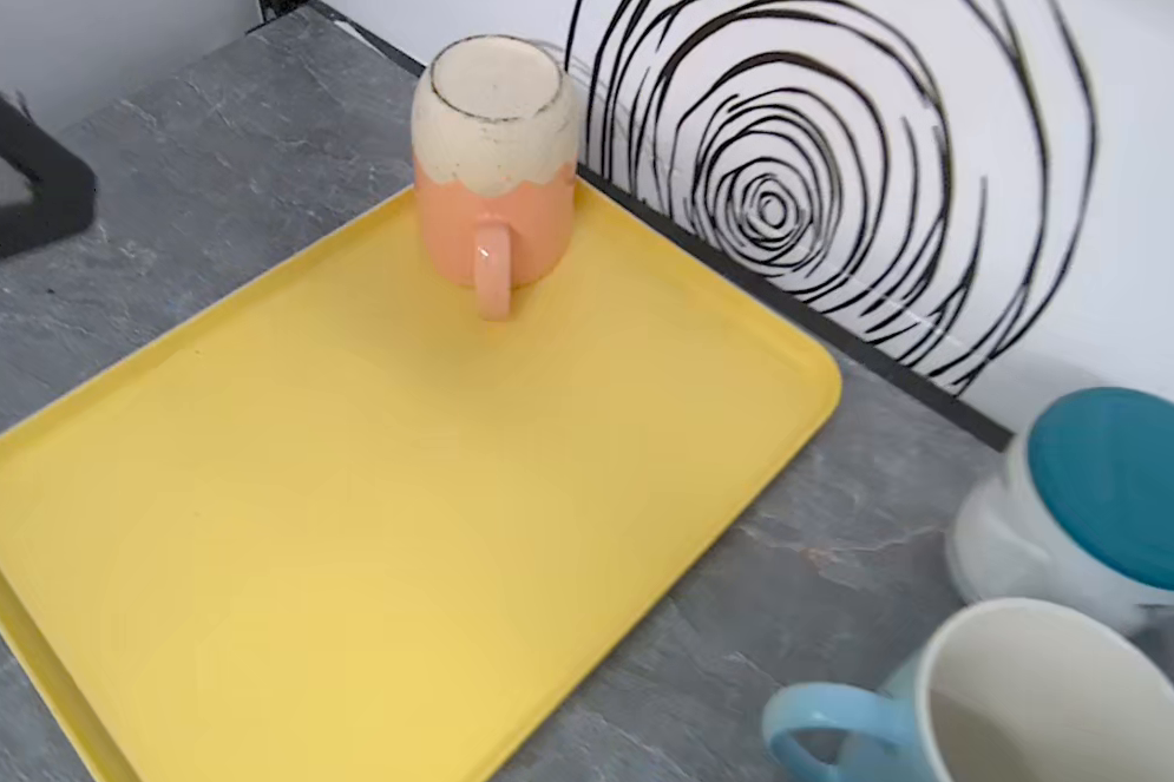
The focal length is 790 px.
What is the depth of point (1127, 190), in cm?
35.1
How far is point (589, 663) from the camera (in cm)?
33.0
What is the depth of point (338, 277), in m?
0.452
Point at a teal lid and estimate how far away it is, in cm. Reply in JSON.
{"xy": [1143, 483], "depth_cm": 30.2}
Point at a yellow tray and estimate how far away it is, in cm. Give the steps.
Pixel: (310, 546)
Endpoints: (86, 764), (624, 210)
Size in the image = sqrt((624 - 86)^2 + (764 - 210)^2) = 772 px
Physical size: about 38.2 cm
Depth = focal length * physical size / size in the image = 790 * 38.2 / 772 = 39.1 cm
